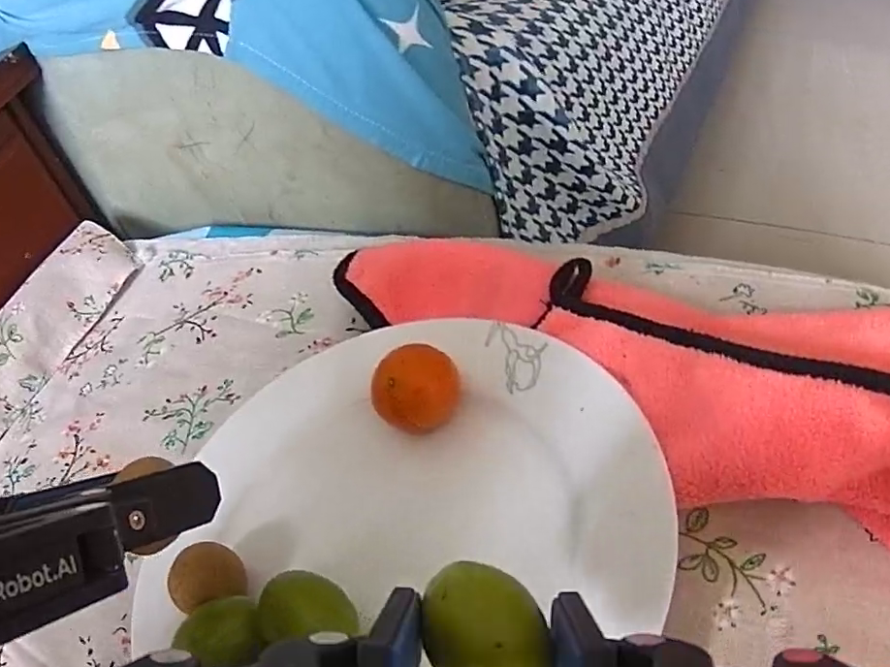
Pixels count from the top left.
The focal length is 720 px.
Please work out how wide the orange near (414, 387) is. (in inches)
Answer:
Best guess: 1.4 in.
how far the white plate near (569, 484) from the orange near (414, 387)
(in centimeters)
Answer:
They're about 6.5 cm apart.
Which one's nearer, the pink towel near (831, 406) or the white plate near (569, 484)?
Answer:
It looks like the pink towel is nearer.
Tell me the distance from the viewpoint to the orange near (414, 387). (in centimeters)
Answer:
25.6 cm from the camera.
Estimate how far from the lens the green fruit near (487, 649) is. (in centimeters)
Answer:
It's 13.0 cm away.
